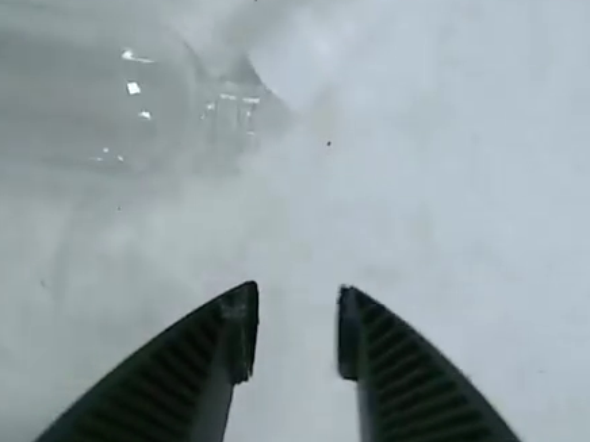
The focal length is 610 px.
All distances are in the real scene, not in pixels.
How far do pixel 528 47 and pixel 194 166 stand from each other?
0.101m

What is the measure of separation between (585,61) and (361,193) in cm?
7.1

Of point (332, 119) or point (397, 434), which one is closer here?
point (397, 434)

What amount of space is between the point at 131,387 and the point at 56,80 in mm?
112

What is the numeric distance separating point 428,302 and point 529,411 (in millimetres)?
57

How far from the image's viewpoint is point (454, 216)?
0.187 m

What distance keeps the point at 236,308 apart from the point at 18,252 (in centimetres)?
10.6

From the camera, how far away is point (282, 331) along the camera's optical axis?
20.4cm

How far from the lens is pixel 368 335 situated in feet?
0.386

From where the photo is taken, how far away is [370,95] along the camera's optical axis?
0.575ft

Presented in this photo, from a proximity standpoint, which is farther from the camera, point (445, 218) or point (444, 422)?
point (445, 218)

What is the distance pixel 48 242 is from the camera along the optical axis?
0.646ft

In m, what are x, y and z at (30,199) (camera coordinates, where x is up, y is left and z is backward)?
(0.007, 0.082, -0.192)

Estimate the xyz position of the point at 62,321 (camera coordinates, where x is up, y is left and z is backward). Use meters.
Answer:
(-0.034, 0.079, -0.207)

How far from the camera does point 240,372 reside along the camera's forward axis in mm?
123

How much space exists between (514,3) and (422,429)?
0.401ft

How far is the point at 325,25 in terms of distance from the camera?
0.170m

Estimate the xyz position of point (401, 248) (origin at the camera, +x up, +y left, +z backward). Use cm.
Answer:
(-0.9, -3.3, -19.1)

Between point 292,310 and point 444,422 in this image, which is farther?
point 292,310

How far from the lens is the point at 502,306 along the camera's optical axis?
197 millimetres

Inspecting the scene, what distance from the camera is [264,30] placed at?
17.1 centimetres
